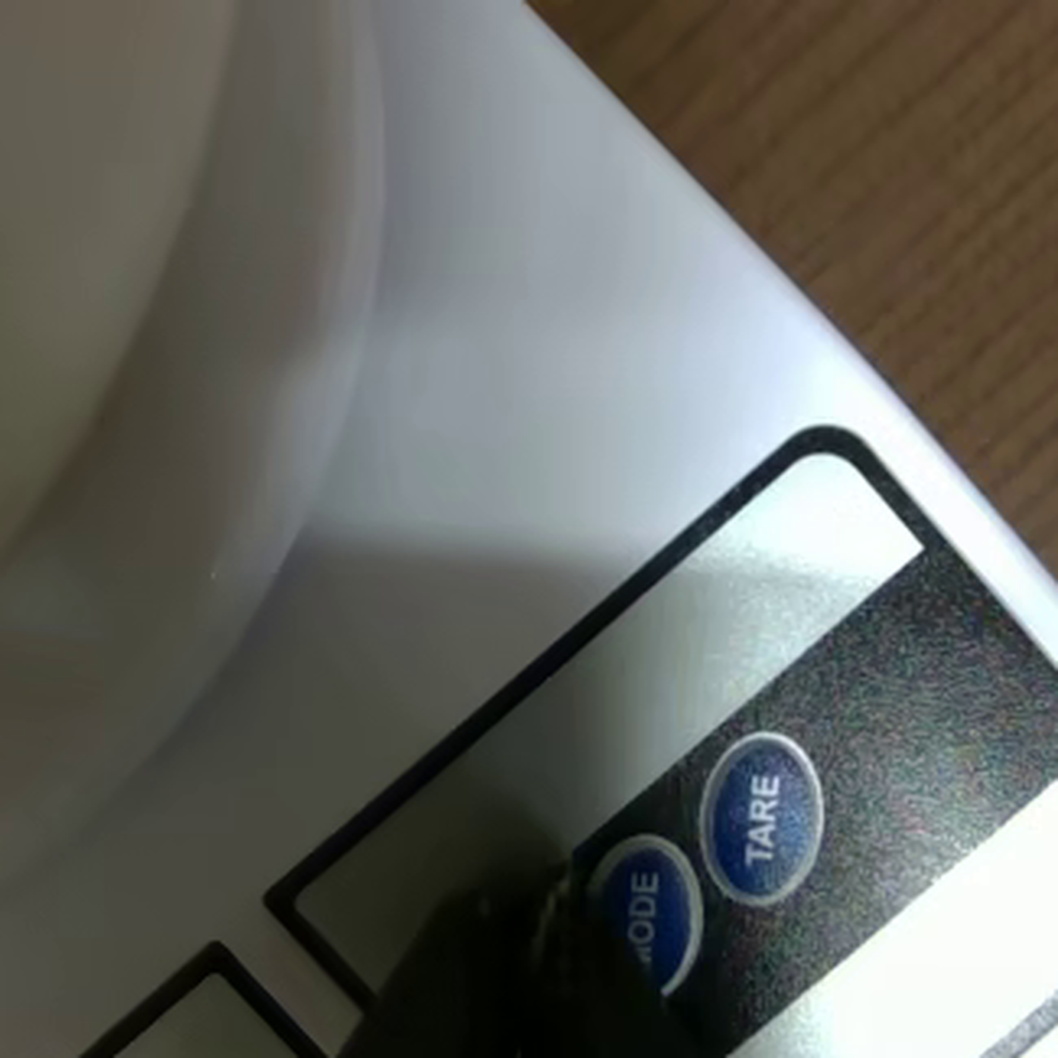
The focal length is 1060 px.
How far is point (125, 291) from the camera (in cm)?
9.6
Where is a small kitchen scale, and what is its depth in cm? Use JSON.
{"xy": [668, 646], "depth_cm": 9.4}
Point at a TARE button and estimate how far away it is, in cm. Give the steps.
Location: (763, 799)
Opposite edges: (761, 734), (761, 906)
Size in pixels = 906 - 734 = 172 px
True size: about 1.5 cm
Distance from the camera = focal length * true size / size in pixels = 1060 * 1.5 / 172 = 9.2 cm
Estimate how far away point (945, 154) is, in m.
0.116
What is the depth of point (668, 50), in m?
0.120
